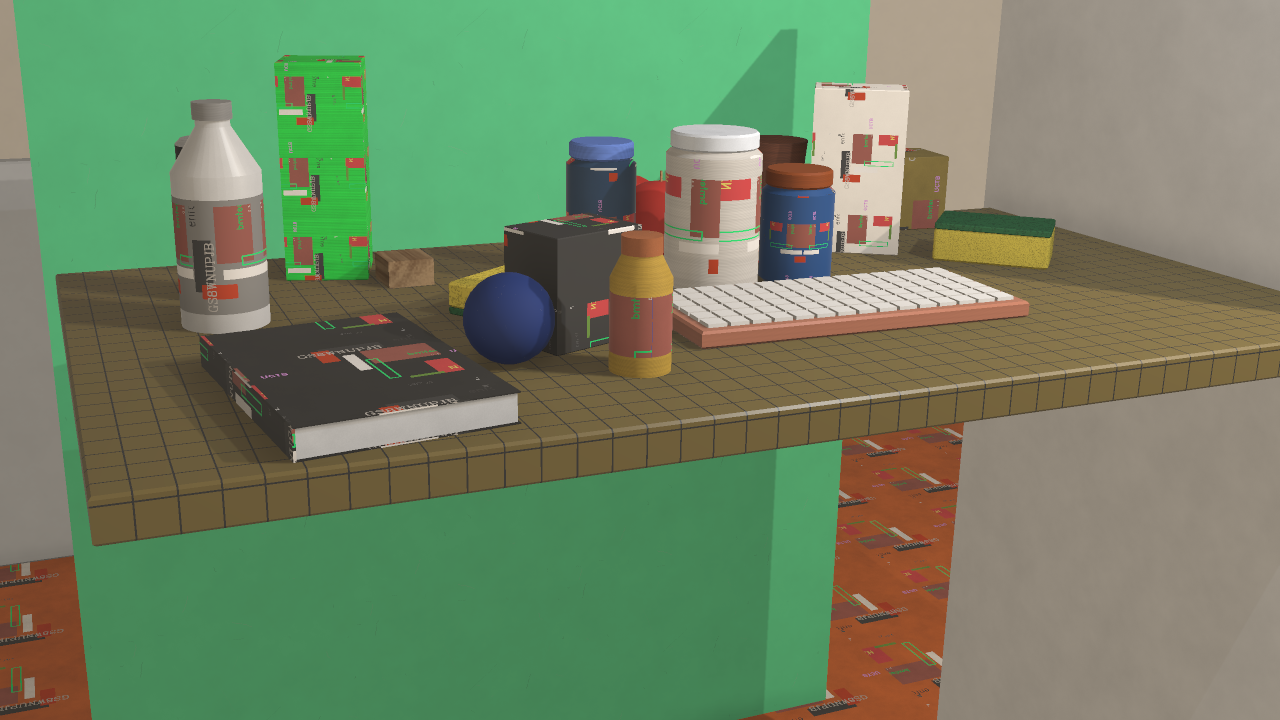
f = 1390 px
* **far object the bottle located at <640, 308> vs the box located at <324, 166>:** the box
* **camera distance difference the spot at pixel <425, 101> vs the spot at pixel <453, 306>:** 52 centimeters
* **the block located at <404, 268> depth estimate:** 122 centimeters
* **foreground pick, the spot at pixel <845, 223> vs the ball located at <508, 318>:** the ball located at <508, 318>
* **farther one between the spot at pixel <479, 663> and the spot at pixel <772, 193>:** the spot at pixel <479, 663>
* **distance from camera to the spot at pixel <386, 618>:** 183 centimeters
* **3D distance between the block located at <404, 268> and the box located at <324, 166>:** 11 centimeters
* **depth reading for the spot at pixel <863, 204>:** 138 centimeters
